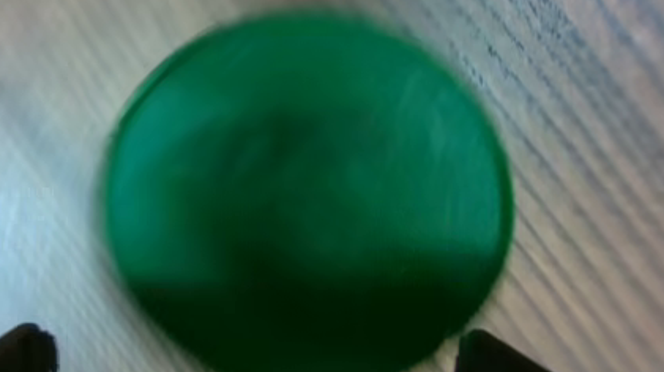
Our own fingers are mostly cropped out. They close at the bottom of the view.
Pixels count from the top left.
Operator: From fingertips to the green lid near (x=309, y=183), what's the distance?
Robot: 37 millimeters, roughly.
